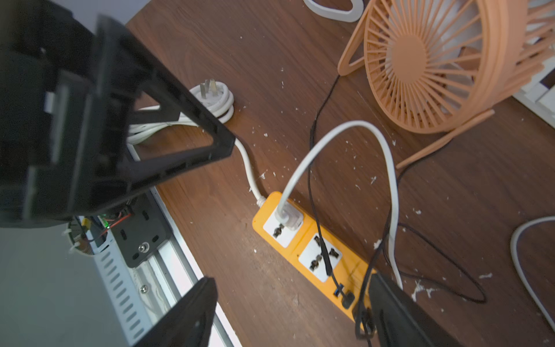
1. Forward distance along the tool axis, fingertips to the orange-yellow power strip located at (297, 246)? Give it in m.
0.088m
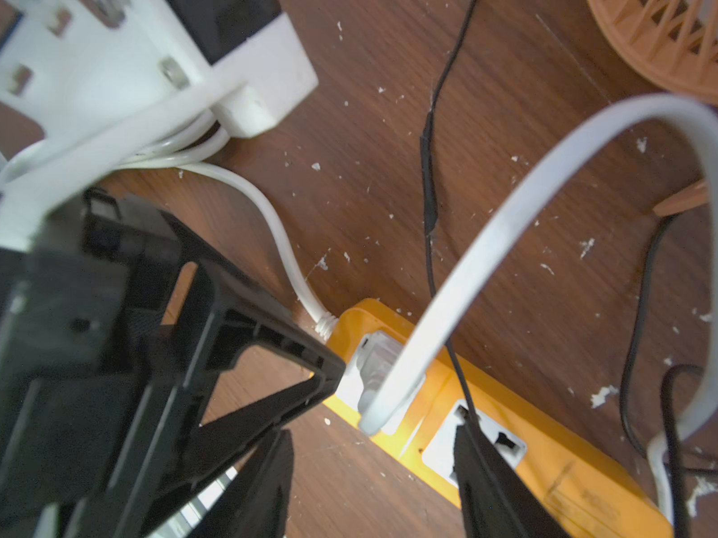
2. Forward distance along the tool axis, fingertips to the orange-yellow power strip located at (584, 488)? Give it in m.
0.010m
